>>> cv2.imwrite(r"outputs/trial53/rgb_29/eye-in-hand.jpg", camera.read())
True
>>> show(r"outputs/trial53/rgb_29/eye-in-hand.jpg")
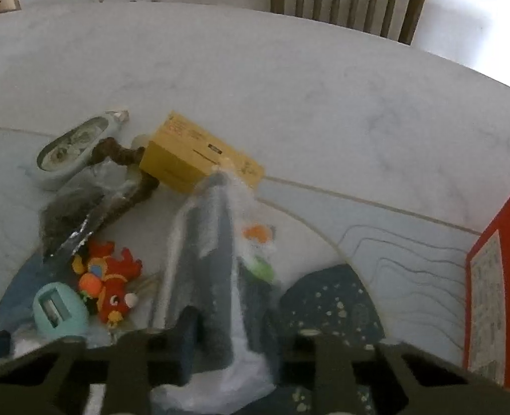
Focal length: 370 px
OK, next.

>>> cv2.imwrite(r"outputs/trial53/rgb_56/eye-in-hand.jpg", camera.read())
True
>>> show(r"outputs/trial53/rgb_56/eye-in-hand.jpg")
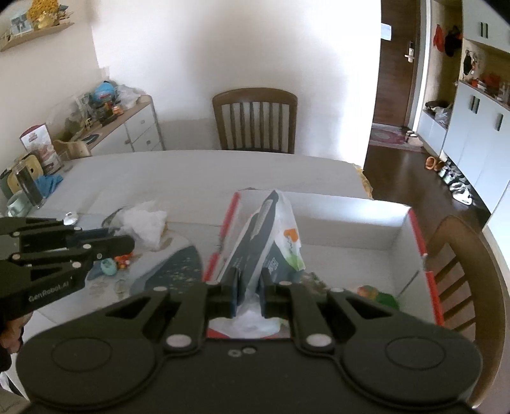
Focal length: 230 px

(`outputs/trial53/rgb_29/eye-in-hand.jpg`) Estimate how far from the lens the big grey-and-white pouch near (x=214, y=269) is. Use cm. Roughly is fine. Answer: about 13 cm
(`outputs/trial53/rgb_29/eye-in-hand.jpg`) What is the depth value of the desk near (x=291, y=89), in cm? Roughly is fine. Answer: about 34 cm
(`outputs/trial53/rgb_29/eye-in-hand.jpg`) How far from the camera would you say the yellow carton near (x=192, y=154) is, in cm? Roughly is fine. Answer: about 21 cm
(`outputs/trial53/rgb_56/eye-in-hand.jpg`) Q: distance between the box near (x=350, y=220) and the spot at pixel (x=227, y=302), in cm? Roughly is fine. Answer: about 31 cm
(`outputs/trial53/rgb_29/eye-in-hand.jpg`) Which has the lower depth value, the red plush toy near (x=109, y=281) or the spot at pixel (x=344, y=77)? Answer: the red plush toy near (x=109, y=281)
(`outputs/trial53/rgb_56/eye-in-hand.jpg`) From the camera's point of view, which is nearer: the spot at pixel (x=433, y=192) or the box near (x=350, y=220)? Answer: the box near (x=350, y=220)
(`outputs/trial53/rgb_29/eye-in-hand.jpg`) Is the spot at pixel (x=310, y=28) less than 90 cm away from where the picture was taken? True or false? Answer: true
